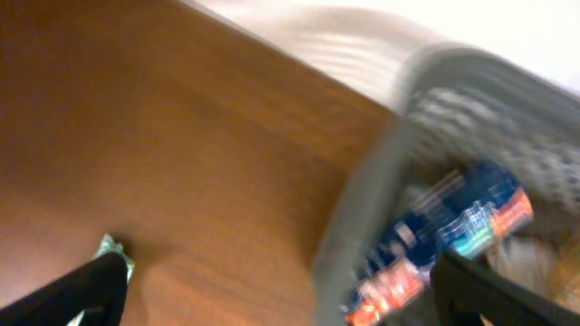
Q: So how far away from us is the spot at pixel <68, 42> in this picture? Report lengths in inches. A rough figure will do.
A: 20in
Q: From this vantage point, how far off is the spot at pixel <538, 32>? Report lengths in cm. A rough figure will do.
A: 31cm
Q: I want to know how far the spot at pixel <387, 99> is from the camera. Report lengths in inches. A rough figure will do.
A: 21in
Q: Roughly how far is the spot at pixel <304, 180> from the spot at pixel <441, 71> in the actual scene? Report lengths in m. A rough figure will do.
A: 0.29m
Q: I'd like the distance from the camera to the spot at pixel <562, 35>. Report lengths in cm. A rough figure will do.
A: 30cm
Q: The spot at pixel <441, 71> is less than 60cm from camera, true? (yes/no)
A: Yes
